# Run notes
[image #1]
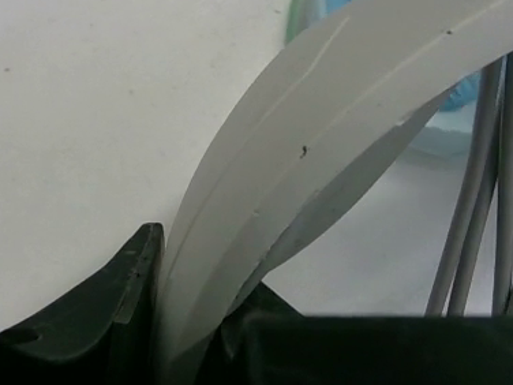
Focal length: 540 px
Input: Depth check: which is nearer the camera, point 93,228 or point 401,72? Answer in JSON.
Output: {"value": "point 401,72"}
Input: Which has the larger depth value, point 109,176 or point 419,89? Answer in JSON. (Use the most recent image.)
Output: {"value": "point 109,176"}
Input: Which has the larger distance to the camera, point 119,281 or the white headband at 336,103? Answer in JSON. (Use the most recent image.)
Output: {"value": "point 119,281"}
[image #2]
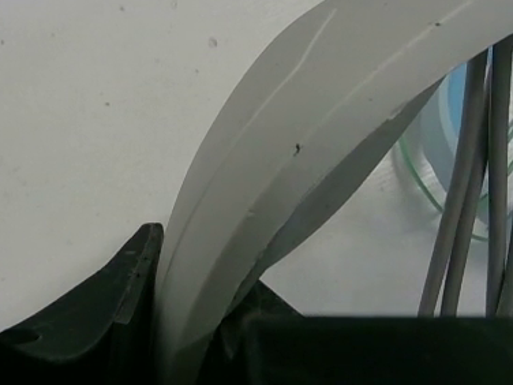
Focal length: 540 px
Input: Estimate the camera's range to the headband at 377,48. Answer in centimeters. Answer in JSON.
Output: {"value_cm": 7.4}
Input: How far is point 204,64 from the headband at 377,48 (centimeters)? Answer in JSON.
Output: {"value_cm": 36.0}
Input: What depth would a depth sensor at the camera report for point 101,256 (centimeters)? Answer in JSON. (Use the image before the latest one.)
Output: {"value_cm": 40.5}
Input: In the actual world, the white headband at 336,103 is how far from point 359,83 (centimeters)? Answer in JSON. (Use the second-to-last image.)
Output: {"value_cm": 0.4}
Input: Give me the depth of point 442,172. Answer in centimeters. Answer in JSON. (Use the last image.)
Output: {"value_cm": 36.5}
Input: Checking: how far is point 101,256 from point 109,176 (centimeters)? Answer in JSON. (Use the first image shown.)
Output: {"value_cm": 6.2}
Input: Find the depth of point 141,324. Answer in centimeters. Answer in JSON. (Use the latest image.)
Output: {"value_cm": 9.7}
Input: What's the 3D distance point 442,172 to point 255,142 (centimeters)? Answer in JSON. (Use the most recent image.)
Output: {"value_cm": 31.0}
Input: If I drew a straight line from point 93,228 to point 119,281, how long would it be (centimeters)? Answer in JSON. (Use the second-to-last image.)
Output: {"value_cm": 32.3}
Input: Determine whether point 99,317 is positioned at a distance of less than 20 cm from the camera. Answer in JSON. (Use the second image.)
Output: {"value": true}
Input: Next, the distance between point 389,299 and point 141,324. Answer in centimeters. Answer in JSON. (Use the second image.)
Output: {"value_cm": 33.1}
